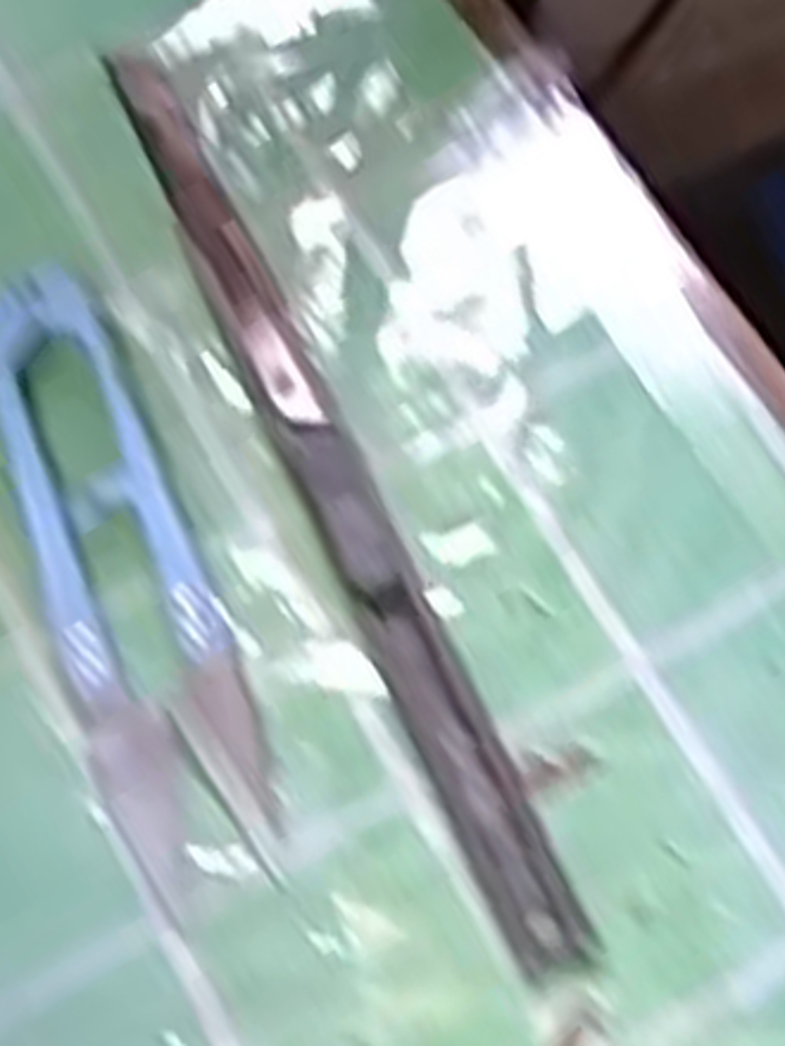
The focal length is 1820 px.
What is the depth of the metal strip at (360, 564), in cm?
28.3
